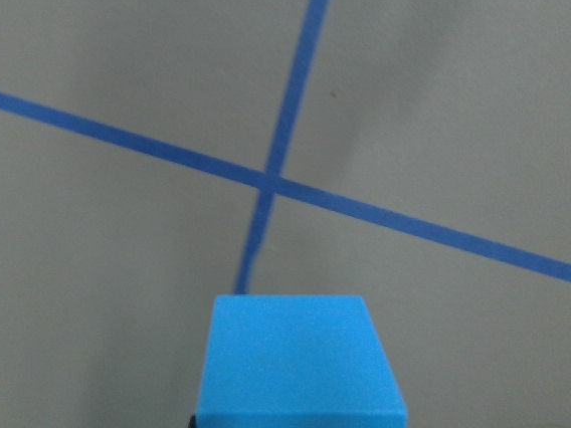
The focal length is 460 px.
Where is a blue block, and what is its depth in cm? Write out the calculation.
Pixel: (295, 362)
Endpoints: (205, 361), (387, 361)
Apparent size = 387 - 205 = 182 px
Physical size ~ 4.6 cm
Distance = focal length * physical size / apparent size = 460 * 4.6 / 182 = 11.6 cm
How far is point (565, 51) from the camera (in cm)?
24.7
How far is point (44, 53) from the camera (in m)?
0.278
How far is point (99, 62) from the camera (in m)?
0.276
